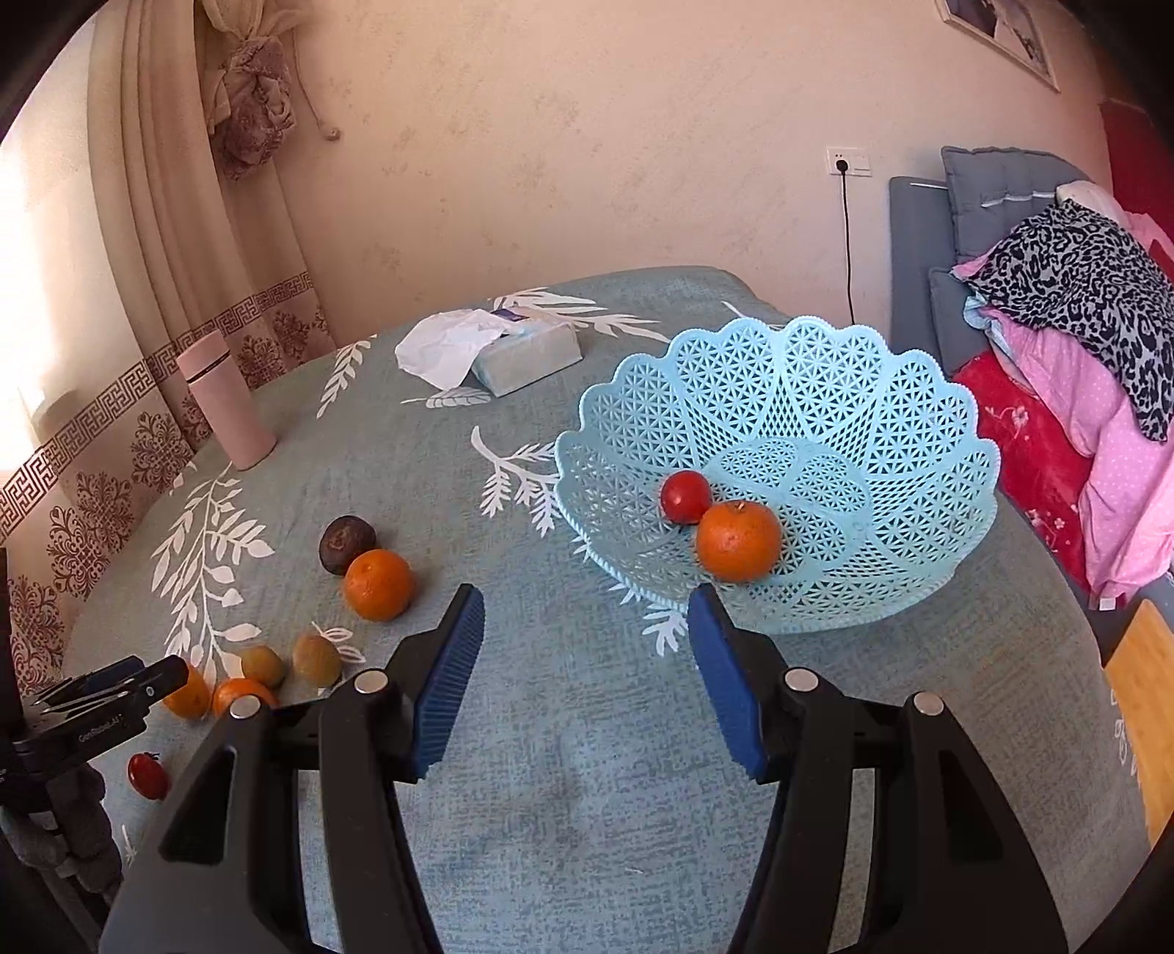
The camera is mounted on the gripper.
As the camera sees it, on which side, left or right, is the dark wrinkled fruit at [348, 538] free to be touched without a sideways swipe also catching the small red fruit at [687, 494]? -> Left
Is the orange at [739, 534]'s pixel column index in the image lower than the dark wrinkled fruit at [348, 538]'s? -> No
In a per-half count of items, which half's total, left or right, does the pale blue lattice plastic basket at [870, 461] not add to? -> Left
